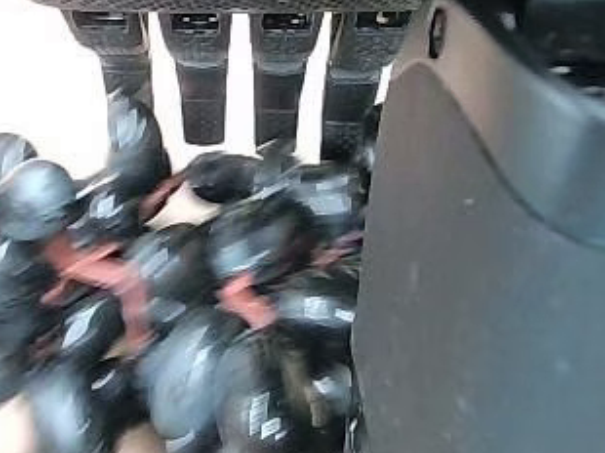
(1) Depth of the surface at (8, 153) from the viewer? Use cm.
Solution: It's 13.5 centimeters away.
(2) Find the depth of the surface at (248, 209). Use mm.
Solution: That's 126 millimeters.
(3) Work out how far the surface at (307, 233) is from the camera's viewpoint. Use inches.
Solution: It's roughly 4.9 inches from the lens.
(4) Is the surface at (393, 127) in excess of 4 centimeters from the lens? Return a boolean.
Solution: True
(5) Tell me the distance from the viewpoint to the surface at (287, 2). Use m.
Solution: Roughly 0.087 meters from the viewpoint.
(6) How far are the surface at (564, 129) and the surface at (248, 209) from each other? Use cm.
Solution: They're about 8.7 centimeters apart.
